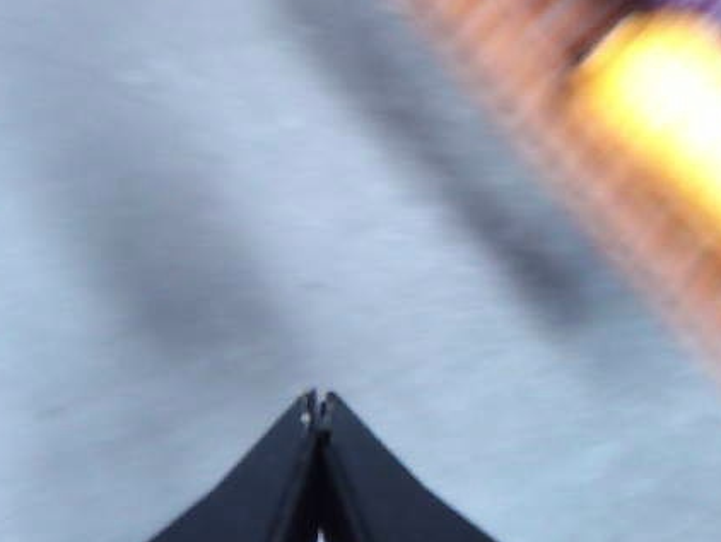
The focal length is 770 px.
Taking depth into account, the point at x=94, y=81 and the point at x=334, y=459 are 410mm apart.
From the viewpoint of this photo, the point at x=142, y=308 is 402mm away.
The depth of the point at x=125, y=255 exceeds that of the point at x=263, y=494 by 320mm.
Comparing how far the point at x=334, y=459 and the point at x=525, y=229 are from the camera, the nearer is the point at x=334, y=459.
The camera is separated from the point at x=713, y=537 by 382mm.
